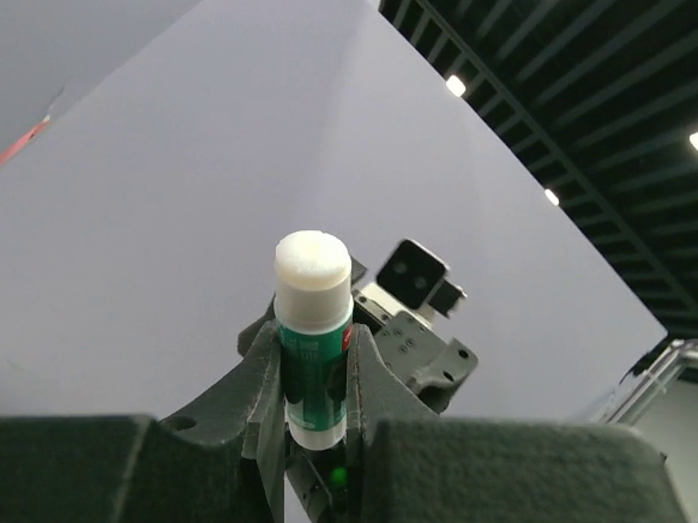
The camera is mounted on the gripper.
Operator: Can you estimate how far the green-and-white glue stick located at (x=312, y=353) is from the spot at pixel (x=522, y=246)? In metres, please. Just the number.
Robot: 0.78
Operator: Which lies at the greater depth: the spot at pixel (x=421, y=136) or the green-and-white glue stick located at (x=312, y=353)?
Robot: spot at pixel (x=421, y=136)
Operator: What depth does the camera see the spot at pixel (x=612, y=114) at? In metres, please. Just the number.
Robot: 2.35
